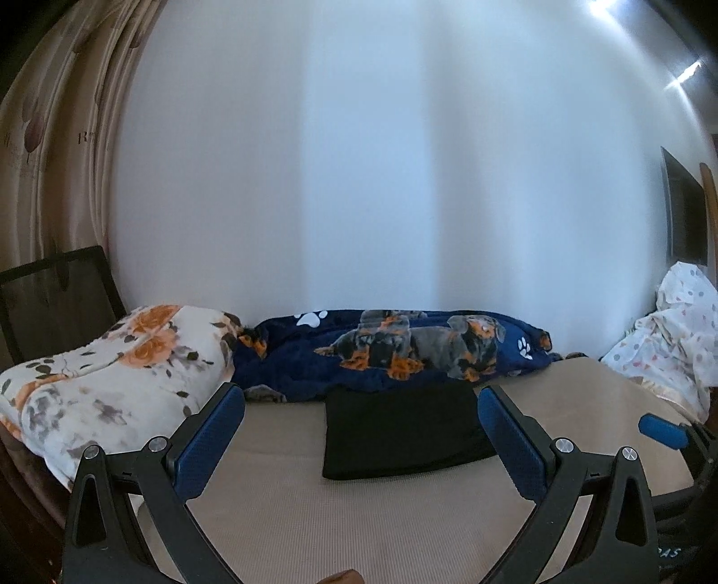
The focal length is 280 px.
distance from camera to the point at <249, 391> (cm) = 56
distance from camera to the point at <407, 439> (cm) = 41
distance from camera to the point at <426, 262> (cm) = 71
